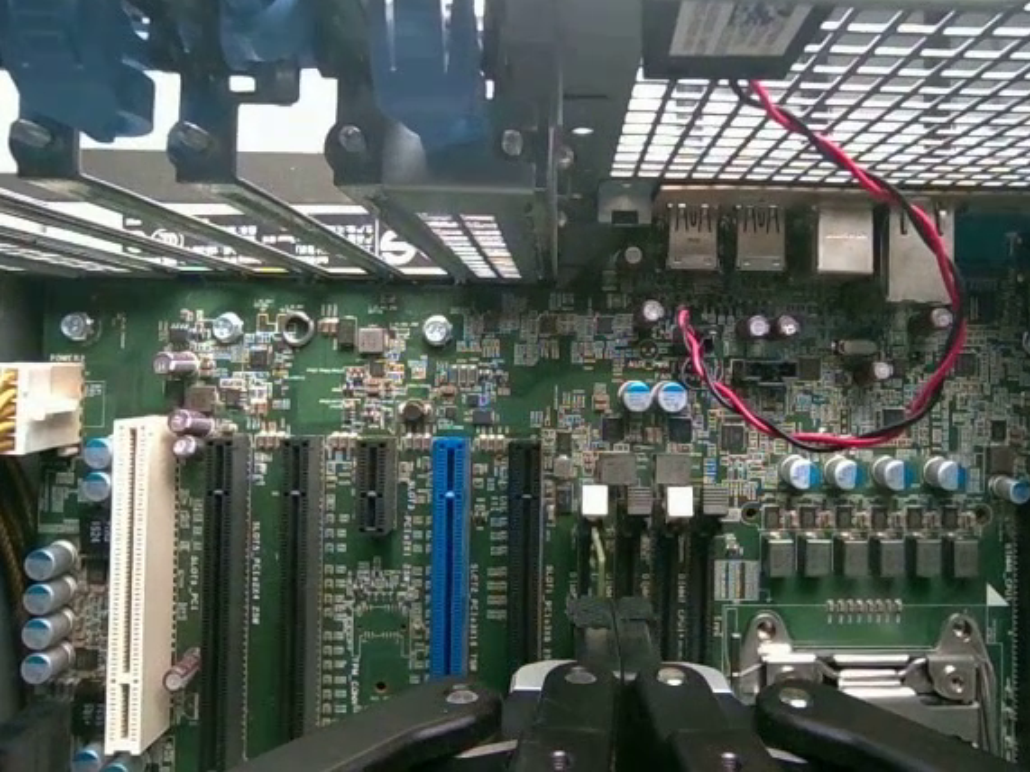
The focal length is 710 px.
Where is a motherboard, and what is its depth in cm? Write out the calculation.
Position in the image: (394, 487)
Edges: (41, 528), (1020, 511)
Apparent size = √((1020 - 41)² + (528 - 511)²) = 979 px
Actual size ≈ 27.8 cm
Depth = focal length × actual size / apparent size = 710 × 27.8 / 979 = 20.2 cm
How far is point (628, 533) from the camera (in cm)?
18.8
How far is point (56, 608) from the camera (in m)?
0.191
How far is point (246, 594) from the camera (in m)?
0.198
